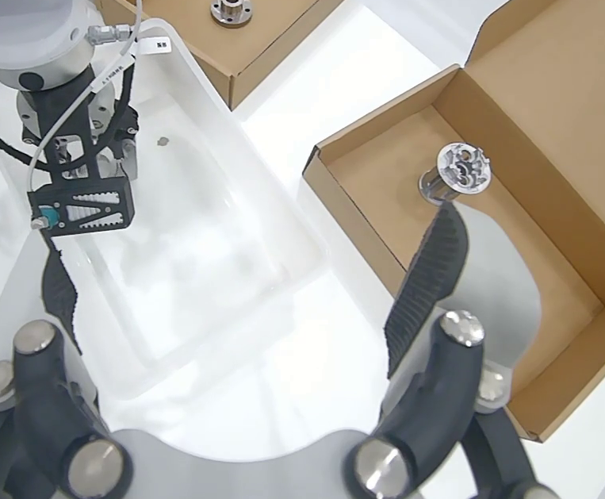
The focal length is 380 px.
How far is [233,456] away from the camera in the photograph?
368 mm

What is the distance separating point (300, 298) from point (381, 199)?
147 mm

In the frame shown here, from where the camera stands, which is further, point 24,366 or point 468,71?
point 468,71

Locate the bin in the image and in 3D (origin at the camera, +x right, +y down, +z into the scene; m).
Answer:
(268, 241), at (-0.037, -0.006, 0.410)

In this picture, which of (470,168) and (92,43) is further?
(470,168)

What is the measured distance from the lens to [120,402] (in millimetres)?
355

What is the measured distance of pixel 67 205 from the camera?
0.250m

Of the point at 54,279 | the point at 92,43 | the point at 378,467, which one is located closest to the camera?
the point at 378,467

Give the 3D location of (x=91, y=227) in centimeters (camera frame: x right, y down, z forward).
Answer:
(-15.2, -1.3, 26.1)

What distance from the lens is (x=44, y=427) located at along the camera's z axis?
66 millimetres

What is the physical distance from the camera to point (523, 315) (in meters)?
0.090

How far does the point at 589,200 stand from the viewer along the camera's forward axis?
1.325 ft

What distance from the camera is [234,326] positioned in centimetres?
38.9

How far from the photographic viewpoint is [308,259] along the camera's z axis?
411mm

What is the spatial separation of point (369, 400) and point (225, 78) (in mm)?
355

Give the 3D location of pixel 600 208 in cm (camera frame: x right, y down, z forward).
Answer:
(30.3, -4.1, 40.2)

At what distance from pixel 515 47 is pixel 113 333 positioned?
0.525 m

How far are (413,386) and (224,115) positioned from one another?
337 mm
